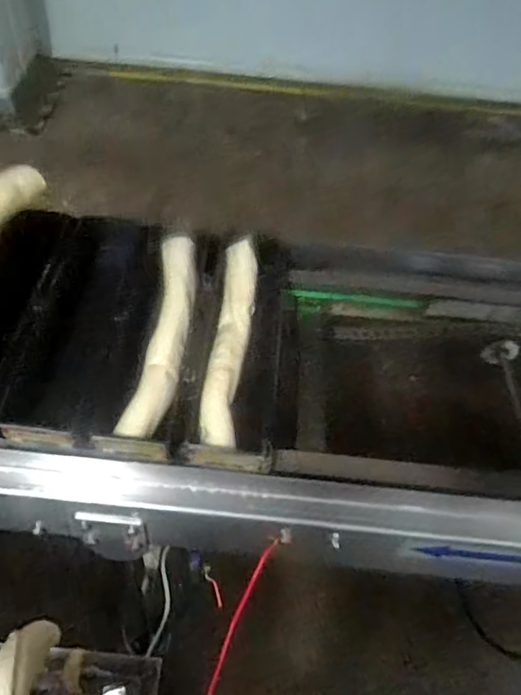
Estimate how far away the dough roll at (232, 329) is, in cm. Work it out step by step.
Edges: (244, 235), (214, 446)
Real size ≈ 29.0 cm
Apparent size = √((244 - 214)² + (446 - 235)²) = 213 px
Focal length ≈ 550 px
Depth = focal length × real size / apparent size = 550 × 29.0 / 213 = 74.9 cm
